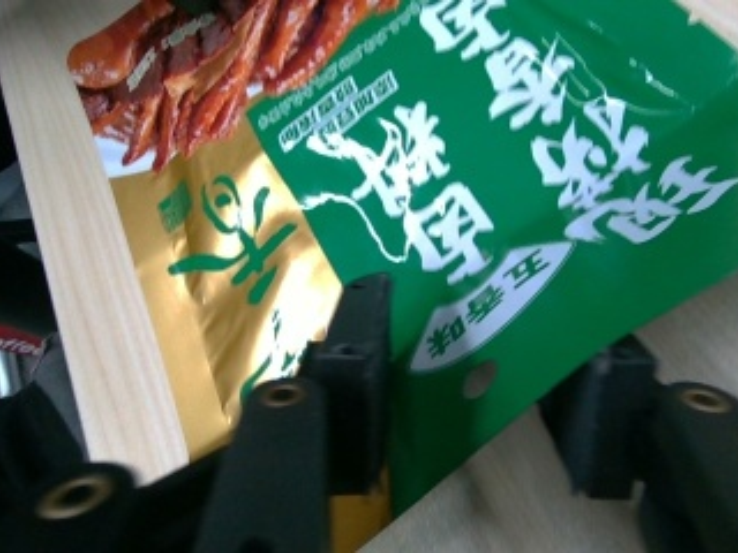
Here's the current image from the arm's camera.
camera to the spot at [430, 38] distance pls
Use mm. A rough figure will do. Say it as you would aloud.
one hundred thirty-three millimetres

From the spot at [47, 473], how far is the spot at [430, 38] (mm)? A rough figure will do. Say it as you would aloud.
two hundred sixty-seven millimetres

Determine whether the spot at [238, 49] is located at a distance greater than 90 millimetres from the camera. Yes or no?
yes

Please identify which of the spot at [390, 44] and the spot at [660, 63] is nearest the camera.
the spot at [660, 63]

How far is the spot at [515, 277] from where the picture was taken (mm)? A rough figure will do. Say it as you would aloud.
eighty-nine millimetres

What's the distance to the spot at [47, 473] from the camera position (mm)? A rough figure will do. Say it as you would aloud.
two hundred fifty-seven millimetres

